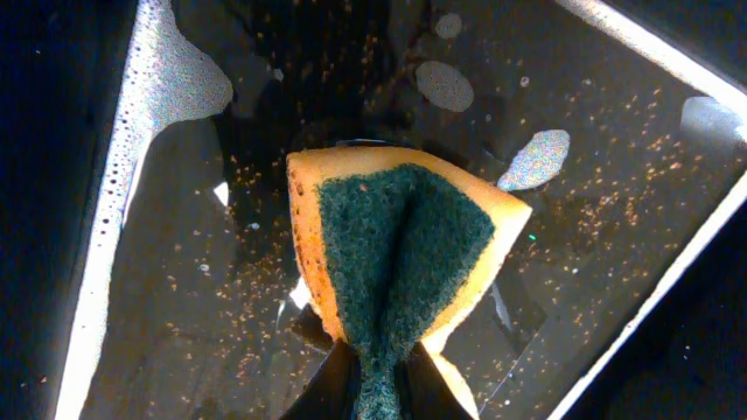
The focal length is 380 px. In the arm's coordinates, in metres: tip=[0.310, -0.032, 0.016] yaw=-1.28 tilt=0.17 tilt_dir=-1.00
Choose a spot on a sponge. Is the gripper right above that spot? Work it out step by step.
Sponge: at (409, 228)
Where the gripper would land: (372, 344)
Offset right in the image ≈ 0.009 m
Offset up in the image ≈ 0.032 m
Image right, in the arm's axes = (cos(yaw), sin(yaw)) = (cos(-1.28), sin(-1.28)) = (0.287, -0.958)
Image up, in the arm's axes = (-sin(yaw), cos(yaw)) = (0.958, 0.287)
Move = offset right * image right + offset up * image up = 0.009 * (0.287, -0.958) + 0.032 * (0.958, 0.287) = (0.033, 0.001) m
Target = tip + move = (0.310, -0.032) + (0.033, 0.001) = (0.343, -0.031) m
Length of the move = sqrt(0.033^2 + 0.001^2) = 0.033 m
Lined up (within 0.02 m)? 0.033 >= 0.02, so no
